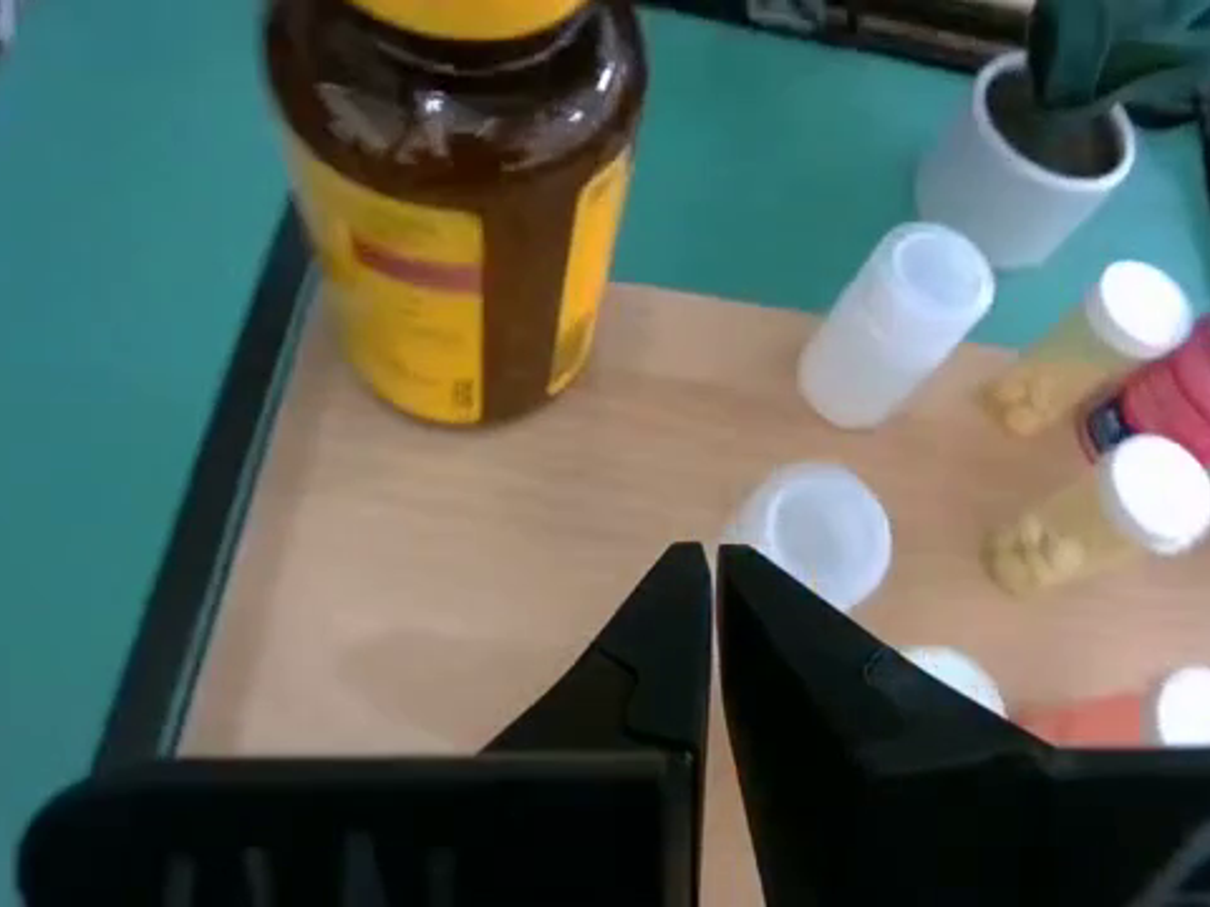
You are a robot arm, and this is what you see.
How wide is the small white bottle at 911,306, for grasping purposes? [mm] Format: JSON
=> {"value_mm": 31}
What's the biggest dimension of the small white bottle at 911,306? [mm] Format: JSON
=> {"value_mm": 63}
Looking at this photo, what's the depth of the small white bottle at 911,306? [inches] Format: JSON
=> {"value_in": 7.9}
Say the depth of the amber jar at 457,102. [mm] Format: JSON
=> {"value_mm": 135}
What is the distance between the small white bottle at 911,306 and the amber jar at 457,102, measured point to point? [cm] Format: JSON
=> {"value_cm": 11.9}
